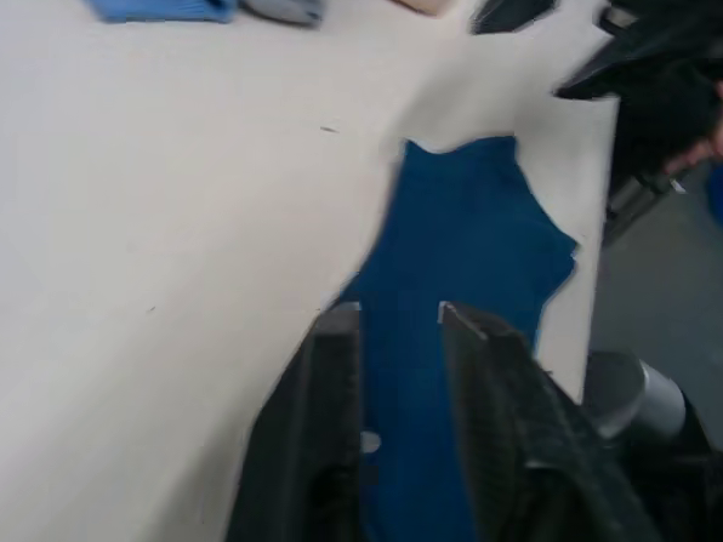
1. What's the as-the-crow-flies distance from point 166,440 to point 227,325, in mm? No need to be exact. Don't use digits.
Forty-four millimetres.
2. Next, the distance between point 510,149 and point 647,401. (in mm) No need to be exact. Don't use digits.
Two hundred forty-two millimetres.
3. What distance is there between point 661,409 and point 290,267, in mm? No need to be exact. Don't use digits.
Three hundred forty-seven millimetres.
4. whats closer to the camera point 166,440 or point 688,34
Point 166,440.
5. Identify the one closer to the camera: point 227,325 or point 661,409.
Point 227,325.
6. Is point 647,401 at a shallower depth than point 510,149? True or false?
False.
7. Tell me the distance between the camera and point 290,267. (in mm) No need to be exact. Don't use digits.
One hundred ninety-four millimetres.
